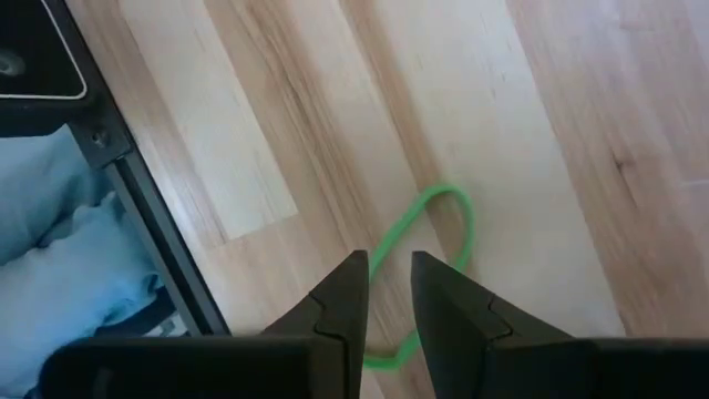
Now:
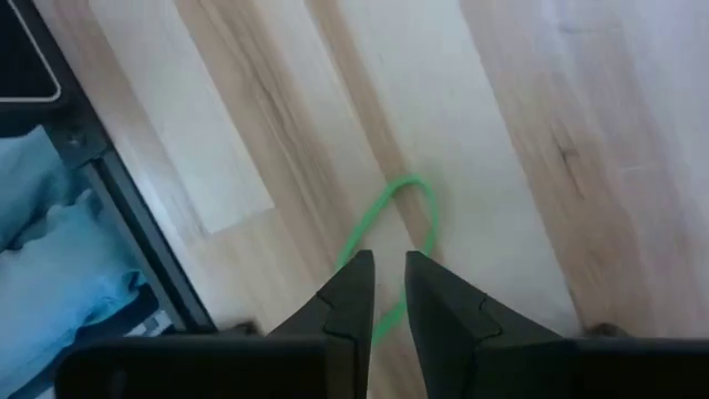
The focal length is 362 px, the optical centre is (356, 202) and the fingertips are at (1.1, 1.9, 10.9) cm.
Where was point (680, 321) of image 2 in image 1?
out of view
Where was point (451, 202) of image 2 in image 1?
[490, 213]
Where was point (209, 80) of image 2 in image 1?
[236, 80]
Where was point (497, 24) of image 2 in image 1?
[547, 23]
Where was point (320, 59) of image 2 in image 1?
[353, 59]
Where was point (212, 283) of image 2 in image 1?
[230, 289]
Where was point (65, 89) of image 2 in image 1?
[91, 88]
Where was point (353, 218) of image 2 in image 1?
[382, 228]
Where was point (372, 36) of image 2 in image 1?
[410, 35]
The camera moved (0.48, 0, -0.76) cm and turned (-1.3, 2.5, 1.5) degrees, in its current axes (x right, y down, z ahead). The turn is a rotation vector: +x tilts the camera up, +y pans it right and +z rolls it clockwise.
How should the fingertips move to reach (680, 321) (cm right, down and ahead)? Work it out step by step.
In image 1: out of view, so can't triangulate
Estimated depth: about 12.1 cm
Right of the camera: about 11.0 cm
Down from the camera: about 4.0 cm
Offset = (right, down, depth) - fingertips = (11.0, 4.0, 12.1) - (1.1, 1.9, 10.9) = (9.9, 2.1, 1.2) cm
Between the fingers? no
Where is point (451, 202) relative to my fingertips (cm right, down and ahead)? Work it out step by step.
In image 1: (490, 213)
Lens distortion: small
Without the rotation = (490, 213) rotated by (1.3, -2.5, -1.5) degrees = (472, 201)
Parallax in x = 472 - 451 = 21 px
Pixels from centre = 472 - 356 = 116 px
Depth = (focal length * move right - pixels from centre * move ahead) / parallax = (362 * 0.48 - 116 * (-0.76)) / 21 = (173.76 - (-88.16)) / 21 = 261.92 / 21 = 12.5 cm
Right of the camera = (x - centre x) * depth / focal length = (451 - 356) * 12.5 / 362 = 3.3 cm
Down from the camera = (y - centre y) * depth / focal length = (202 - 202) * 12.5 / 362 = 0.0 cm
Offset = (right, down, depth) - fingertips = (3.3, 0.0, 12.5) - (1.1, 1.9, 10.9) = (2.2, -1.9, 1.6) cm
Between the fingers? no
